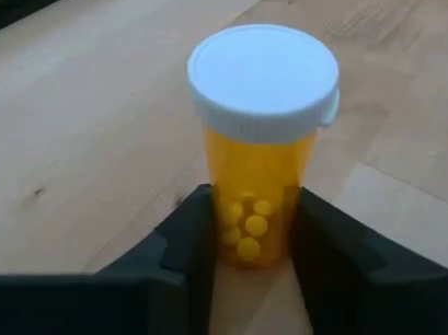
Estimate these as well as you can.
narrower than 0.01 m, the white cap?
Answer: nope
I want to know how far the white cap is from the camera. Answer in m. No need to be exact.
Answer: ~0.06 m
